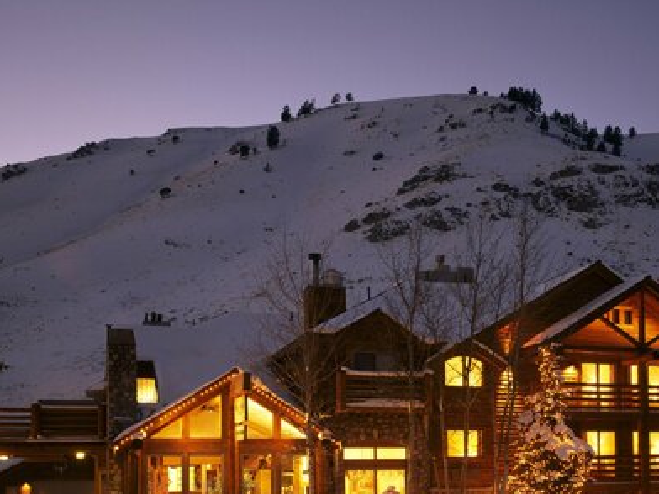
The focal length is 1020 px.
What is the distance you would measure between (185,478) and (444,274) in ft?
46.6

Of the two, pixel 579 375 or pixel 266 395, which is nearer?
pixel 266 395

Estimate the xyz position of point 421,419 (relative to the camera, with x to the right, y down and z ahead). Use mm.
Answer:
(3224, 6058, 35926)

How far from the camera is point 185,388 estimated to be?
120 ft

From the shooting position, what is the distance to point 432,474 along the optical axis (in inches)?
1406

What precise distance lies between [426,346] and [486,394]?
118 inches

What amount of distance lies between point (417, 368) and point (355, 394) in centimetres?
258

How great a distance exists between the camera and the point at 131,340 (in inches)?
1393

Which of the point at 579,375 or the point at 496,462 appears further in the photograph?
the point at 579,375

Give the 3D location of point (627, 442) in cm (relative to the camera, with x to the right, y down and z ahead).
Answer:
(1161, 762, 3948)

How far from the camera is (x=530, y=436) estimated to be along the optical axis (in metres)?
33.8

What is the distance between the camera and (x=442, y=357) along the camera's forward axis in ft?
118

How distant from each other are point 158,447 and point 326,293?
9687 mm

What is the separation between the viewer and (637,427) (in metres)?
39.2

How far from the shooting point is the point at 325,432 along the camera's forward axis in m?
33.2

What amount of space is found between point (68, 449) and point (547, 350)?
1676cm

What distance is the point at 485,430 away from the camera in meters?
36.8

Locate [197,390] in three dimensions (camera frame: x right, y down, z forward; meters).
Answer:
(-4.18, 4.56, 32.65)

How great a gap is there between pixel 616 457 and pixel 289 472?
41.2ft

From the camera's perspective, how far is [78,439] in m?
34.9
